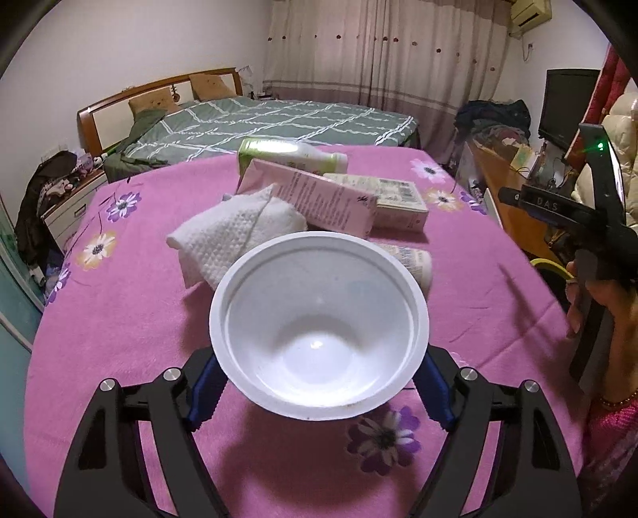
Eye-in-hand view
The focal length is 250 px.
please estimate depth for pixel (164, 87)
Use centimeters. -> Looks like 148.2cm.
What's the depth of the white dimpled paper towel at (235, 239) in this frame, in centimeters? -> Somewhere near 14.9cm.
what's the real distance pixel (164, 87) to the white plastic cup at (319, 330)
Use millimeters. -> Looks like 2528mm.
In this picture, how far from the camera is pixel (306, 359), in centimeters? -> Estimated at 11.3cm.
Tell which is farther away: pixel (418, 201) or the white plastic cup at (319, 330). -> I'd go with pixel (418, 201).
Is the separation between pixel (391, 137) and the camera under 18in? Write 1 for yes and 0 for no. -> 0
